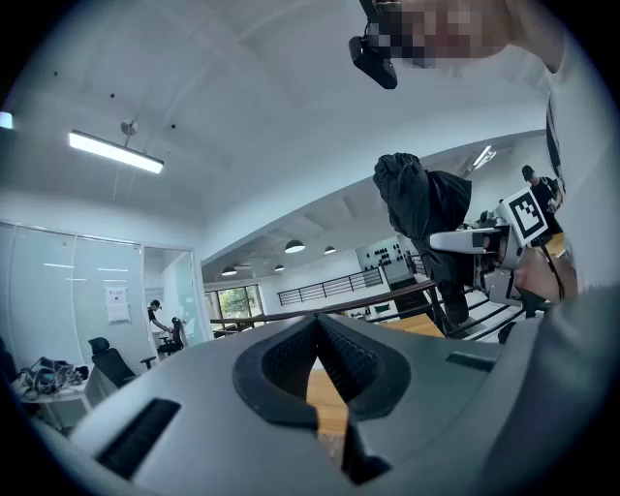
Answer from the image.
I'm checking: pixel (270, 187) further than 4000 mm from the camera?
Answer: nope
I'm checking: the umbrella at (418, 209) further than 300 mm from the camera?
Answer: nope
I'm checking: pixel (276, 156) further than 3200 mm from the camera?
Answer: nope
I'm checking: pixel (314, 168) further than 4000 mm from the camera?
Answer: nope
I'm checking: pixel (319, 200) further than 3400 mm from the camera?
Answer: nope
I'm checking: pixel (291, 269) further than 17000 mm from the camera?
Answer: nope
